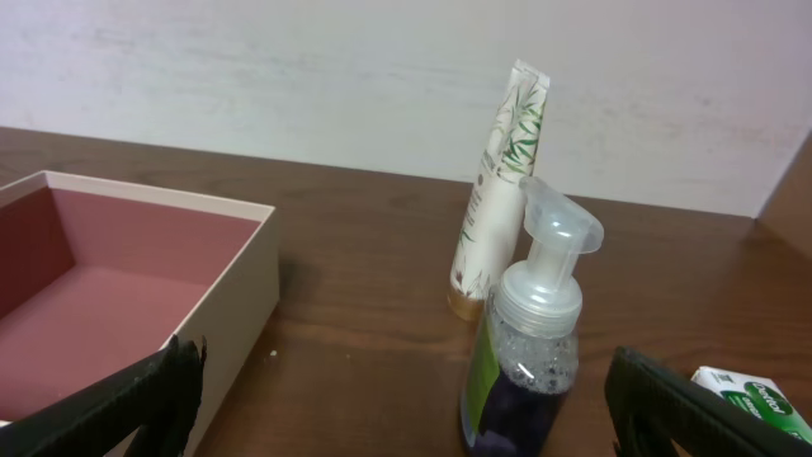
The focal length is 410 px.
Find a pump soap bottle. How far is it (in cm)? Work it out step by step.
Position in the image: (523, 368)
Endpoints: (485, 311), (576, 335)
Size in the image = sqrt((576 - 485)**2 + (335 - 311)**2) = 94 px
Actual size ~ 4.6 cm
Depth = focal length * actual size / size in the image = 410 * 4.6 / 94 = 20.1 cm
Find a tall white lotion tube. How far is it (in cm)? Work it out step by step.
Position in the image: (489, 234)
Endpoints: (466, 319), (533, 69)
Size in the image = sqrt((533 - 466)**2 + (319 - 69)**2) = 259 px
Actual size ~ 20.4 cm
Depth = focal length * actual size / size in the image = 410 * 20.4 / 259 = 32.3 cm
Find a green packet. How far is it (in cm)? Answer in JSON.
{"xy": [749, 391], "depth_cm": 28.4}
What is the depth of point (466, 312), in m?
0.354
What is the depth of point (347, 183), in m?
0.567
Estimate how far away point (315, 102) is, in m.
0.559
